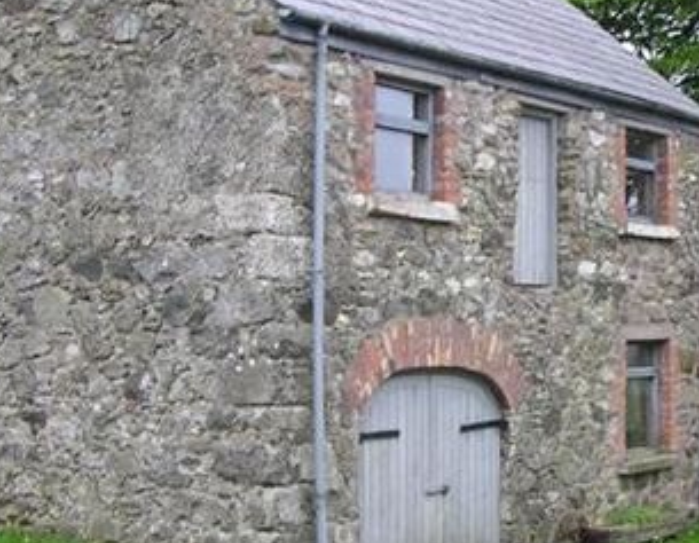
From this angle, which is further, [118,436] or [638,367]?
[638,367]

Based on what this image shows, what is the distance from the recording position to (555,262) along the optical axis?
1486 cm

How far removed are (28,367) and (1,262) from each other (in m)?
1.08

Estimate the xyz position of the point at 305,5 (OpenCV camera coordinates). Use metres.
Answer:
(-0.36, -2.22, 11.81)

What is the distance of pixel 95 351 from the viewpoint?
12865mm

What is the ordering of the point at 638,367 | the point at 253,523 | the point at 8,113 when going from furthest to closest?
1. the point at 638,367
2. the point at 8,113
3. the point at 253,523

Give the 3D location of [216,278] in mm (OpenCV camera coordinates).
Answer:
(-1116, 61, 11939)

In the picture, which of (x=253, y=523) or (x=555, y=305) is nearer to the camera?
(x=253, y=523)

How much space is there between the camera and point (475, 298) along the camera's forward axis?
1358cm

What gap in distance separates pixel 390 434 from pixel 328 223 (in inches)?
81.2

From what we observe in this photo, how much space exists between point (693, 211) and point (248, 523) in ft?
26.5

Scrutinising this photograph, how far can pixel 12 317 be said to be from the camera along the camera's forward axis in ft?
44.6

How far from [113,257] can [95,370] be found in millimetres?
1032

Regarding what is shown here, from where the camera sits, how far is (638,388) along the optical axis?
16.5 meters

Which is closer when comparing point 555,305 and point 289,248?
point 289,248

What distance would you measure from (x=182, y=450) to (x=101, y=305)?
1.64 m

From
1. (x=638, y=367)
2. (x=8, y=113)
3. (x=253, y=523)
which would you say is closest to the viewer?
(x=253, y=523)

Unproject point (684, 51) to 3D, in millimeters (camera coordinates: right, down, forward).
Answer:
(6126, -4040, 25320)

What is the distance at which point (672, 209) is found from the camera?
16.7 metres

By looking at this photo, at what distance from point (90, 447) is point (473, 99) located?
16.1 ft

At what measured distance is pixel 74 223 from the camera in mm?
13108

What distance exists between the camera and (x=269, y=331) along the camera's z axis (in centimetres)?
1162

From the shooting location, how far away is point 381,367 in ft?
40.5
